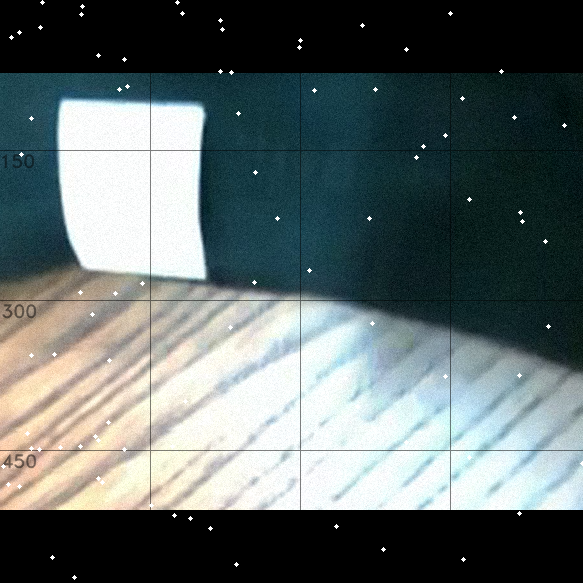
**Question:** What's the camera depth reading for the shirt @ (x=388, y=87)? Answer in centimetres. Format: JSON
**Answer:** {"value_cm": 17.7}

